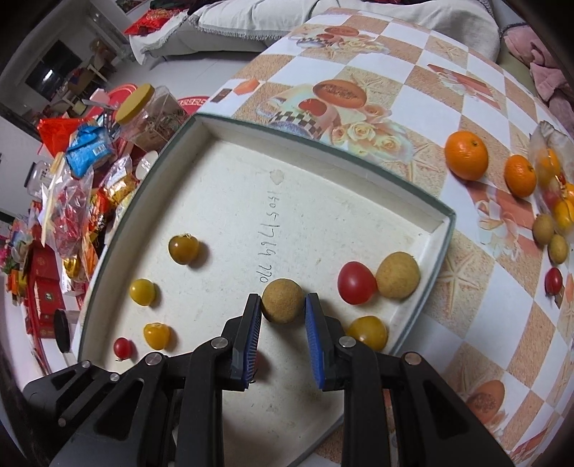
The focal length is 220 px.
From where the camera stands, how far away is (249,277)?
0.470 feet

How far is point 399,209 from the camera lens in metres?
0.126

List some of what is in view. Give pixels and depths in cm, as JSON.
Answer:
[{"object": "longan", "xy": [282, 300], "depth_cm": 11.6}, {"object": "red tomato", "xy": [357, 283], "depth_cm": 11.0}]

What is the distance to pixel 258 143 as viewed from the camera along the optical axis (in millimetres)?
155

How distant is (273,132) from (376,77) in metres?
0.145

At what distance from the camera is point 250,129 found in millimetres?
142

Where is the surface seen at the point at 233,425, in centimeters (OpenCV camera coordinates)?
(-3.6, 13.4, 12.1)

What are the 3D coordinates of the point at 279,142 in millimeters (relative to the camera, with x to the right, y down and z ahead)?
(-1, -70, 140)

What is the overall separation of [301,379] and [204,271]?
0.330 feet

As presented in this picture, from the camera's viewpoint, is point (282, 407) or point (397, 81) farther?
point (397, 81)

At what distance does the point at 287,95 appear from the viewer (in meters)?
0.181

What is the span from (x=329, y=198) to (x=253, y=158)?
70 mm

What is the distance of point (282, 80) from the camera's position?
7.41 inches

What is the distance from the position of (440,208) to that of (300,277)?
93mm

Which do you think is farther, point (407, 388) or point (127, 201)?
point (127, 201)

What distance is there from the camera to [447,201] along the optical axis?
0.125 metres

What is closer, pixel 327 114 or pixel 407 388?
pixel 407 388

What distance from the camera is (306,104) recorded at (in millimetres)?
172
